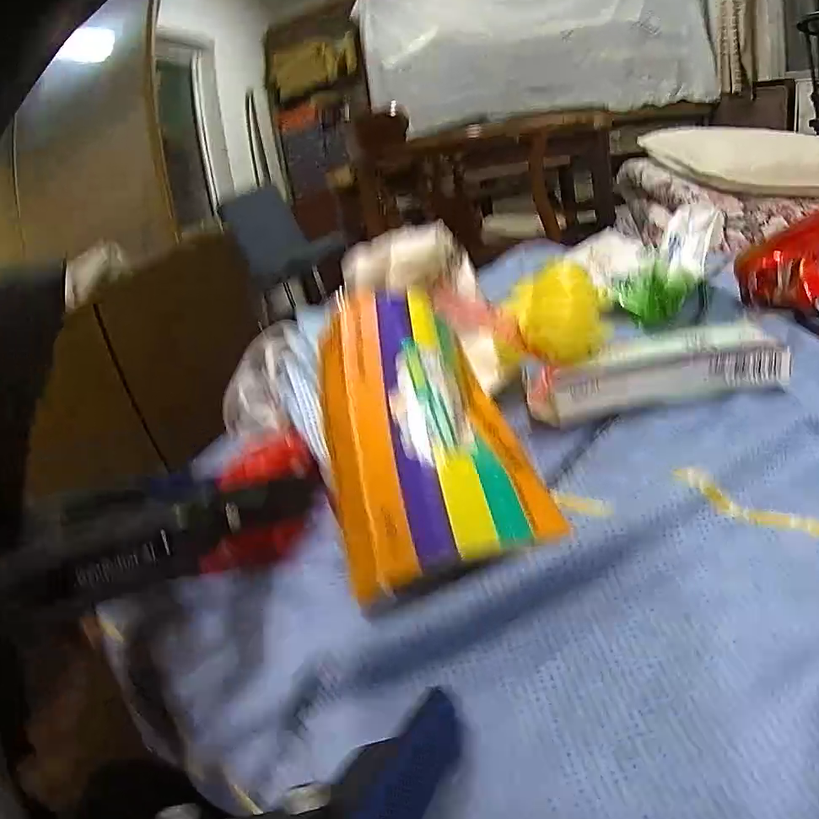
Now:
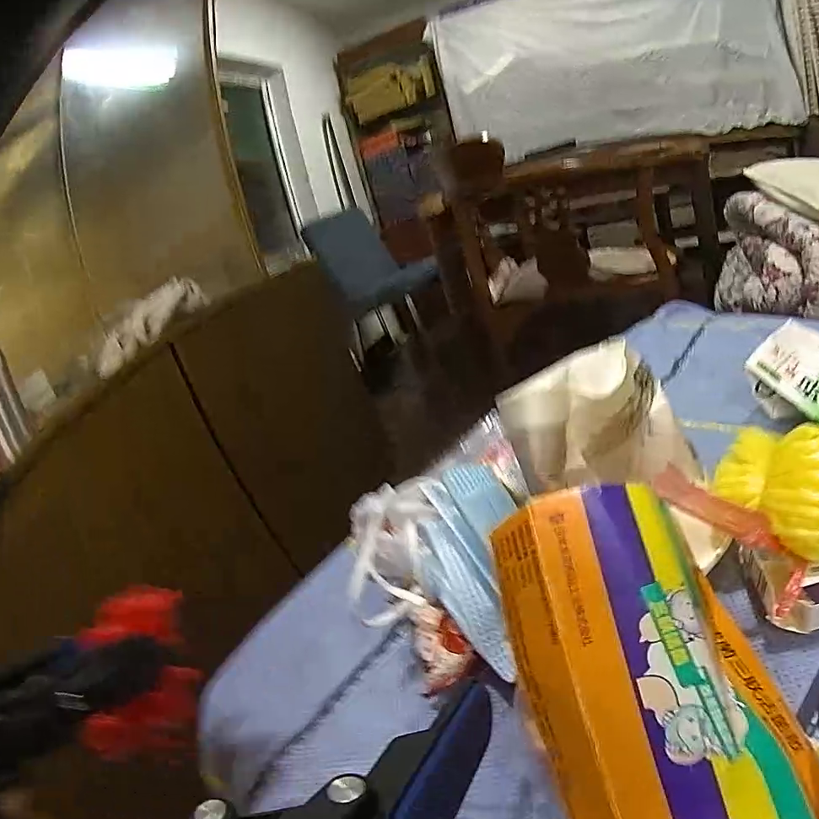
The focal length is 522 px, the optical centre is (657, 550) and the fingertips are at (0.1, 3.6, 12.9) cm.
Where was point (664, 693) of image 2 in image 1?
[403, 402]
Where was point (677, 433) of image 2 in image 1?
[478, 295]
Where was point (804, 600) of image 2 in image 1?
[552, 390]
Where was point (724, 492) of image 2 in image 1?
[499, 322]
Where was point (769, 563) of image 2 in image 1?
[534, 372]
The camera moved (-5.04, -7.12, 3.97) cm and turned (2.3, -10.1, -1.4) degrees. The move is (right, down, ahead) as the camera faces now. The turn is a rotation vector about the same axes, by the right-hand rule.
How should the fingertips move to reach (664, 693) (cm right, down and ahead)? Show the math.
Match in image 1: (403, 402)
Lens distortion: too large to triangulate
Estimated depth ≈ 11.2 cm
Right of the camera = (x - centre x) · depth / focal length = (664 - 657) · 11.2 / 522 = 0.2 cm
Down from the camera = (y - centre y) · depth / focal length = (693 - 550) · 11.2 / 522 = 3.1 cm
From the fingertips = (right, down, depth) - fingertips = (0.2, 3.1, 11.2) - (0.1, 3.6, 12.9) = (0.1, -0.5, -1.7) cm
Between the fingers? yes
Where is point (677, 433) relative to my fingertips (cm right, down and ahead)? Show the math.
Match in image 1: (478, 295)
Lens distortion: too large to triangulate
Estimated depth ≈ 19.1 cm
Right of the camera = (x - centre x) · depth / focal length = (677 - 657) · 19.1 / 522 = 0.7 cm
Down from the camera = (y - centre y) · depth / focal length = (433 - 550) · 19.1 / 522 = -4.3 cm
From the fingertips = (right, down, depth) - fingertips = (0.7, -4.3, 19.1) - (0.1, 3.6, 12.9) = (0.6, -7.9, 6.2) cm
Between the fingers? no
